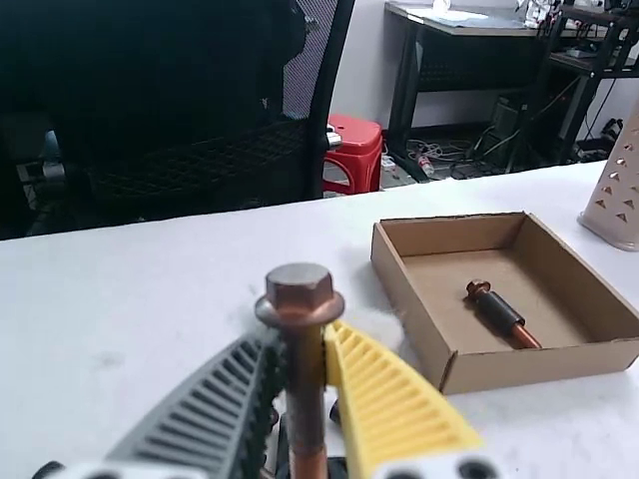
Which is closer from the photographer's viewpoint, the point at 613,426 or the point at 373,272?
the point at 613,426

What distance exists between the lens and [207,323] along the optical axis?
13.71 inches

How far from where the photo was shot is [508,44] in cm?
229.0

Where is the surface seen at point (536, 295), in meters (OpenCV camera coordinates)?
(0.187, 0.049, 0.393)

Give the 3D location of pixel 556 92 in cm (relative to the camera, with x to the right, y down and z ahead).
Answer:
(113.6, -71.2, 218.1)

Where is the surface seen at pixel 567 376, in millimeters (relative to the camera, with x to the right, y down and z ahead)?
(175, 97, 321)

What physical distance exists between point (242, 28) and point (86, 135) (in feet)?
0.950

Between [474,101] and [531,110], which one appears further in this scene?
[474,101]

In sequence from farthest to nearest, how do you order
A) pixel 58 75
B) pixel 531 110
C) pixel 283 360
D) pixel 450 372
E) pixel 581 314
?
pixel 531 110 → pixel 58 75 → pixel 581 314 → pixel 450 372 → pixel 283 360

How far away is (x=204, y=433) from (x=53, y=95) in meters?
0.711

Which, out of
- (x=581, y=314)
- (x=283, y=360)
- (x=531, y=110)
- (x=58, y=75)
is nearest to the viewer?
(x=283, y=360)

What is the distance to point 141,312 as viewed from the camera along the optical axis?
1.158 ft

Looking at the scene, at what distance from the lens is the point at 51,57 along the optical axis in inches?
24.19

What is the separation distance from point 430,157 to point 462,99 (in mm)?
430

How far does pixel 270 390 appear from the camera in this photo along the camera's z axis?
0.105 meters

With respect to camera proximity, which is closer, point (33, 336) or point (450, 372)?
point (450, 372)

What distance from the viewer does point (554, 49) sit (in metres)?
1.949

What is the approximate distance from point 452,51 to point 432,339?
2232 millimetres

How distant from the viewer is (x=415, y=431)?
0.081 metres

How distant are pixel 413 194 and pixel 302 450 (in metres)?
0.469

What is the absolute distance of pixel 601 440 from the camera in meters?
0.284

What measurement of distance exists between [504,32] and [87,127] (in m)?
1.829

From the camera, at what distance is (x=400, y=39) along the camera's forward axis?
7.627 feet
